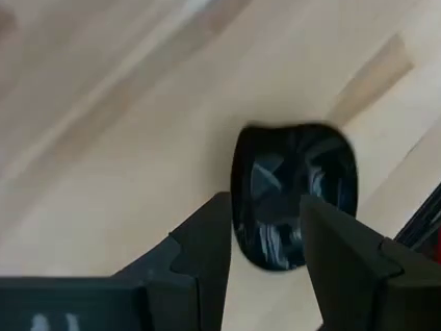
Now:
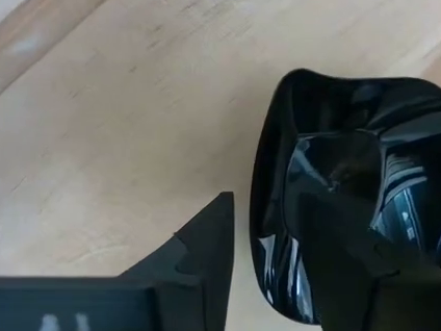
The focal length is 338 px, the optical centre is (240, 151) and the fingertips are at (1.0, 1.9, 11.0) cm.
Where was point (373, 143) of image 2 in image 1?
[301, 158]
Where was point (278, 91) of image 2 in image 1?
[241, 136]
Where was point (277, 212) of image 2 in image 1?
[248, 208]
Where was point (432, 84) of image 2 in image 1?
[325, 124]
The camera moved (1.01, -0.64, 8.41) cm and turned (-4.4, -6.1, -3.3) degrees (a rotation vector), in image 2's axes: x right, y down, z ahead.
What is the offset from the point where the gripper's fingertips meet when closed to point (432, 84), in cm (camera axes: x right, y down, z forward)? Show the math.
In image 1: (325, 124)
Lens distortion: small
With the camera's turn undone = (325, 124) rotated by (4.4, 6.1, 3.3) degrees = (368, 103)
Parallax in x = 368 − 432 = -64 px
Pixels from centre = 368 − 240 = 128 px
Depth = (focal length × move right − pixels from centre × move ahead) ÷ parallax = (338 × 1.01 − 128 × 8.41) ÷ (-64) = (341.38 − 1076.48) ÷ (-64) = -735.1 ÷ (-64) = 11.5 cm
Right of the camera = (x − centre x) × depth ÷ focal length = (432 − 240) × 11.5 ÷ 338 = 6.5 cm
Down from the camera = (y − centre y) × depth ÷ focal length = (84 − 151) × 11.5 ÷ 338 = -2.3 cm
Offset = (right, down, depth) − fingertips = (6.5, -2.3, 11.5) − (1.0, 1.9, 11.0) = (5.5, -4.2, 0.5) cm
Between the fingers? no
